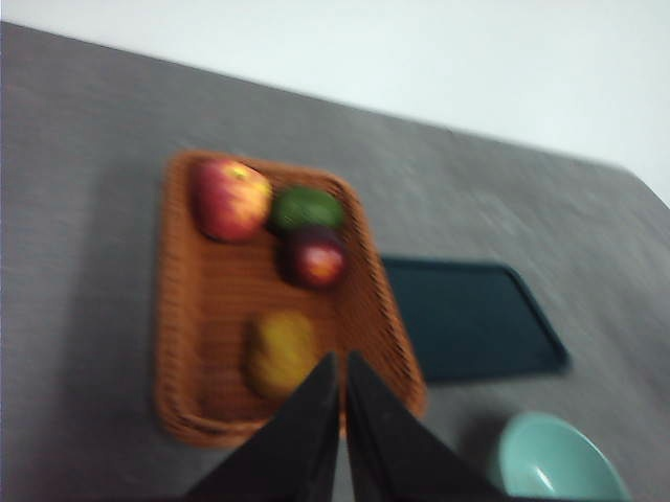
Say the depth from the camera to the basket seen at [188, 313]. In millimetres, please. 374
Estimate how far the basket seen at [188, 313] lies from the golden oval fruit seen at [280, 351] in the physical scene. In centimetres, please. 8.0
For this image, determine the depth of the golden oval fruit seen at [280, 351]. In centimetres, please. 35.7
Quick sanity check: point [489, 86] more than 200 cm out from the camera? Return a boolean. False
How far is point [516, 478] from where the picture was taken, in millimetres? 421
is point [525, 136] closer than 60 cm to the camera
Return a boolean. False
